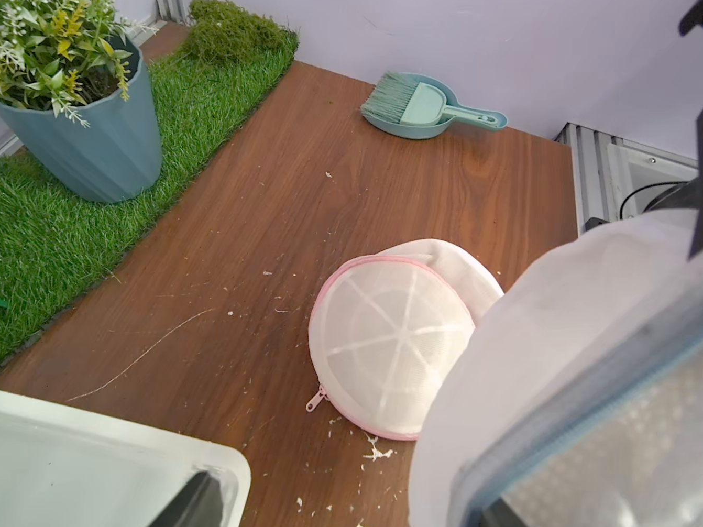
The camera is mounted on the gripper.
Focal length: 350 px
required lateral move for the round pink-trimmed pouch at (387, 340) - right
